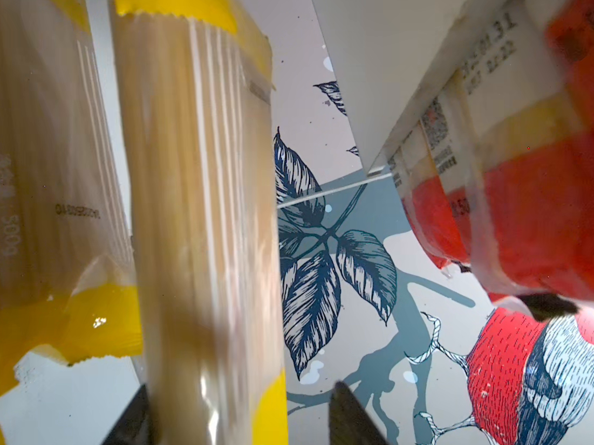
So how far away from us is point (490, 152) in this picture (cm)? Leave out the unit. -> 11.9
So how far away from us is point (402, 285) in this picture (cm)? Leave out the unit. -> 51.7
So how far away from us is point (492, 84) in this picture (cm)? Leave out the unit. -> 10.6
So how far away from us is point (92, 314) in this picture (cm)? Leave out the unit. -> 13.4
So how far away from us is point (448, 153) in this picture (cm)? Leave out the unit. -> 15.0
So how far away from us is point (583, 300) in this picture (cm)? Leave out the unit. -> 10.9
